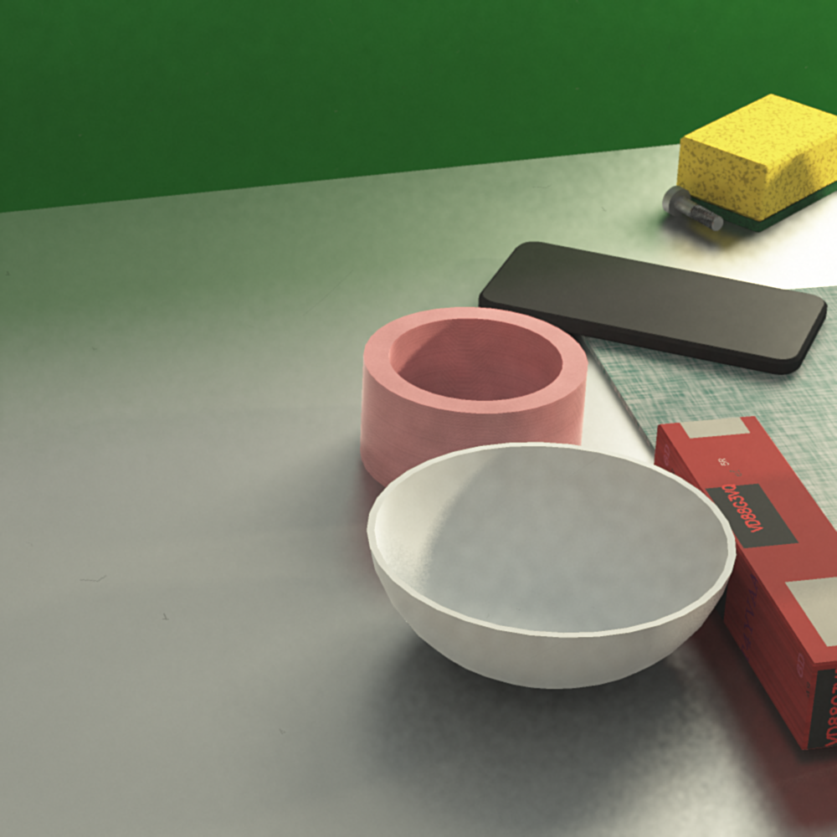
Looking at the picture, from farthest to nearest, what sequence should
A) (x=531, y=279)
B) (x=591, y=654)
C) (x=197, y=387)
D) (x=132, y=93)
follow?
(x=132, y=93) > (x=531, y=279) > (x=197, y=387) > (x=591, y=654)

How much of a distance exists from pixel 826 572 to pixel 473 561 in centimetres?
14.7

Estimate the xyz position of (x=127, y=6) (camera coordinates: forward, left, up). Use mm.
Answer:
(1541, 160, 227)

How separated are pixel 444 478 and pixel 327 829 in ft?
0.619

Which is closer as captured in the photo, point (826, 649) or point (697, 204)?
point (826, 649)

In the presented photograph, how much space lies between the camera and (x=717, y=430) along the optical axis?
3.873 feet

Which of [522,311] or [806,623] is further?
[522,311]

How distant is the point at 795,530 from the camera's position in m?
1.112

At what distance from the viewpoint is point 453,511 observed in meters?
1.141

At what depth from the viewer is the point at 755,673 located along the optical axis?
1091mm

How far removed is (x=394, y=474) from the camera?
120.4 cm

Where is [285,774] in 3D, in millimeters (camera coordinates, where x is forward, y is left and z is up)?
(1028, 49, -131)

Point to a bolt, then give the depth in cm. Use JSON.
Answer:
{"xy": [684, 204], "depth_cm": 145.4}

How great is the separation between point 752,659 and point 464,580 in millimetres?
123

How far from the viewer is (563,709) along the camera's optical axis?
1072 millimetres

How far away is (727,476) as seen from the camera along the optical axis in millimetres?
1147

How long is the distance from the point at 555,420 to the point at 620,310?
16.6 centimetres

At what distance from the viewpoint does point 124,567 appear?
3.760 ft
